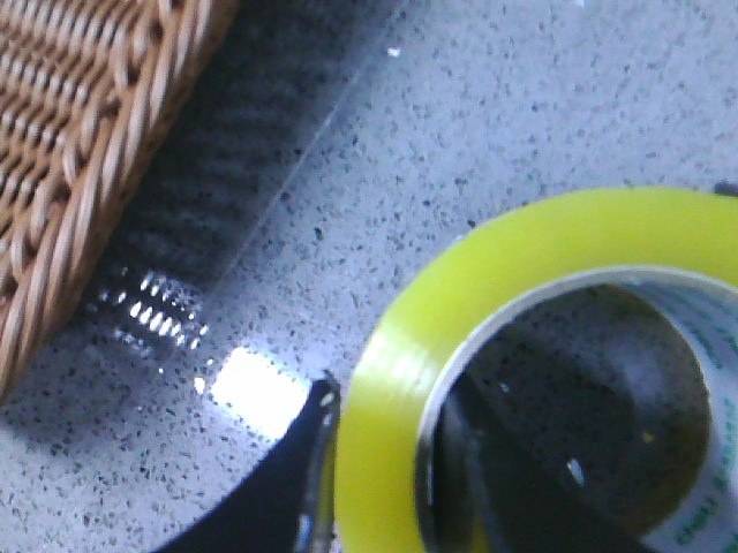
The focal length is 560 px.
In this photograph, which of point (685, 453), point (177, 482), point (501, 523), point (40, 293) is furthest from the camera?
point (177, 482)

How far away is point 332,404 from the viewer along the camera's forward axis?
9.6 cm

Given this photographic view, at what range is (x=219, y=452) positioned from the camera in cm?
17.9

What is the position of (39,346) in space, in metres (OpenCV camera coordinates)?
(-0.078, 0.019, 0.134)

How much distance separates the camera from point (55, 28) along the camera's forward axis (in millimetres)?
198

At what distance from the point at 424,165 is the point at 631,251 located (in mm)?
101

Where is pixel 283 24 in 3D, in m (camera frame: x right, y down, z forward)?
(-0.032, -0.084, 0.199)

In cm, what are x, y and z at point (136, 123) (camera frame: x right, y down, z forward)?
(-5.5, -3.3, 13.1)

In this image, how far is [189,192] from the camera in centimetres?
19.4

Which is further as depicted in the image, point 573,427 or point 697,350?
point 573,427

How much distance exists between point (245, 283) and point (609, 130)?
127 mm

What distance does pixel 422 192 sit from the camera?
0.603ft

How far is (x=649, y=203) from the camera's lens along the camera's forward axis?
9.5cm

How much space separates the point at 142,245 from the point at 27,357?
68 mm

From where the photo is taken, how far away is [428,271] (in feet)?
0.320

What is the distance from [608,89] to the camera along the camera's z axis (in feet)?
0.596

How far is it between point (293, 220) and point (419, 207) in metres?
0.042

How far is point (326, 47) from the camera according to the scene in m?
0.196

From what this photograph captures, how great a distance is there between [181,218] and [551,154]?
4.89 inches

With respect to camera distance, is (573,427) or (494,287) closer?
(494,287)

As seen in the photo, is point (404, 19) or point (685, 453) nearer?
point (685, 453)

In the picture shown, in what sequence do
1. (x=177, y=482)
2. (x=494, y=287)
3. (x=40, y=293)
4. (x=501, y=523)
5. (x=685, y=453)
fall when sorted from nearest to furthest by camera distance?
(x=501, y=523)
(x=494, y=287)
(x=40, y=293)
(x=685, y=453)
(x=177, y=482)

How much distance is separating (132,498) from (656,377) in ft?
0.540
